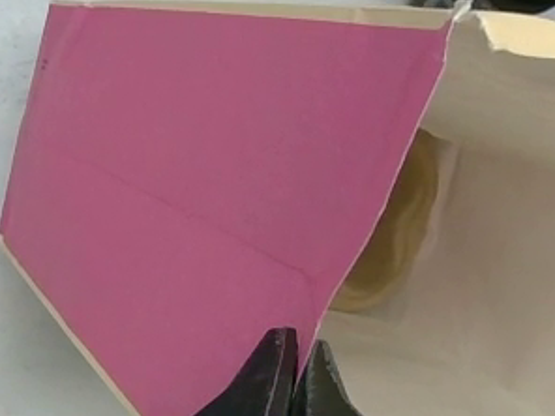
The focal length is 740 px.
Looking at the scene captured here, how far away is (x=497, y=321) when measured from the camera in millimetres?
351

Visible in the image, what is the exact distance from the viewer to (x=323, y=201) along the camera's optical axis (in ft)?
0.463

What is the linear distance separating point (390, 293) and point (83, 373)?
6.52 inches

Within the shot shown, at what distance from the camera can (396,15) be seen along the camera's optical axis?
0.440 ft

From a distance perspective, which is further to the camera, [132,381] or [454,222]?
[454,222]

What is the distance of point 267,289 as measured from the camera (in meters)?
0.150

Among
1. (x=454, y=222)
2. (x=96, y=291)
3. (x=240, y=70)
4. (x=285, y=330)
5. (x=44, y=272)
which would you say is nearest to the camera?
(x=285, y=330)

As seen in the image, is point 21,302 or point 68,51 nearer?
point 68,51

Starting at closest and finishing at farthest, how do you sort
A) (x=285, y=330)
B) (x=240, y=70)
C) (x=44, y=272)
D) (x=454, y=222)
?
1. (x=285, y=330)
2. (x=240, y=70)
3. (x=44, y=272)
4. (x=454, y=222)

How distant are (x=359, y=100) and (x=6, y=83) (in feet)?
1.000

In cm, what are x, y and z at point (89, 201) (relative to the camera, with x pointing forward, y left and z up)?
(24.1, 6.0, 0.2)

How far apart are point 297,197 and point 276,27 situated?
4.2 centimetres

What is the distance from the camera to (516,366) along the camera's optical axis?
1.099 feet

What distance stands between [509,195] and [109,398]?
223mm

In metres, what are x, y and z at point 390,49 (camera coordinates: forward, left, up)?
(0.133, -0.020, 0.028)

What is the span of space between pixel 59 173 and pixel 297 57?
0.142 metres

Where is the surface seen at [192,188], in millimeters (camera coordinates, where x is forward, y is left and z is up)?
(185, 21, 5)

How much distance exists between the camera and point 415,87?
0.127m

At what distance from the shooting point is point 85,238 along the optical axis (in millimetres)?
237

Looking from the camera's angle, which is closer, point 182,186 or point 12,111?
point 182,186

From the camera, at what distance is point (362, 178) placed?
134 millimetres

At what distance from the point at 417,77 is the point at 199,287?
0.074 meters

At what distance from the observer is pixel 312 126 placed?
148 millimetres
